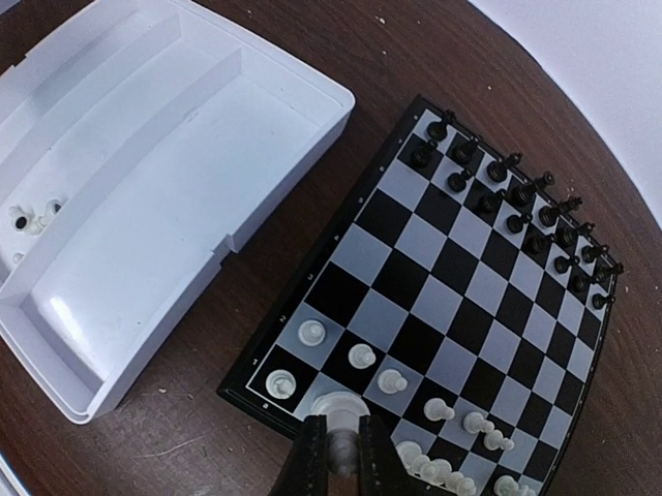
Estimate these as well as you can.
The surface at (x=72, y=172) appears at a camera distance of 0.214 m.
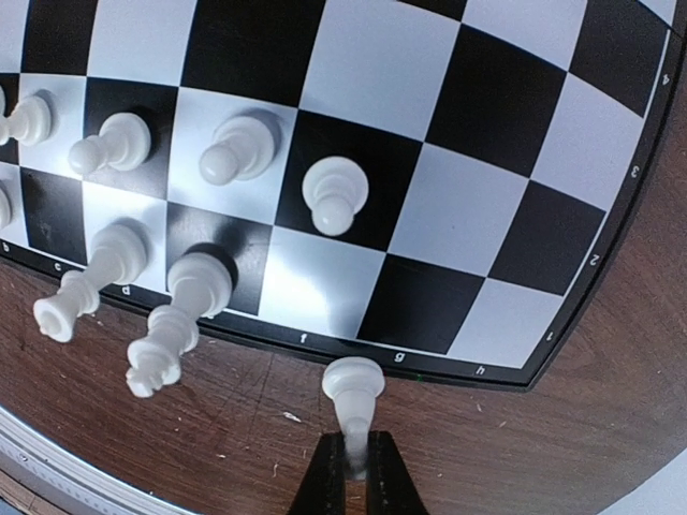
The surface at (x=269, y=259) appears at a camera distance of 0.100 m.
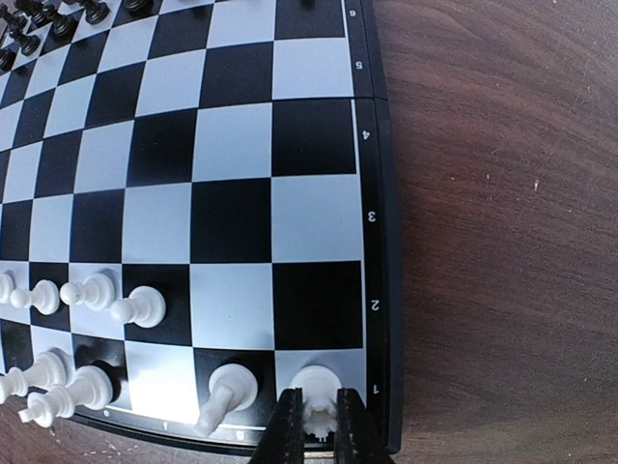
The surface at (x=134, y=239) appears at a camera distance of 0.118 m.
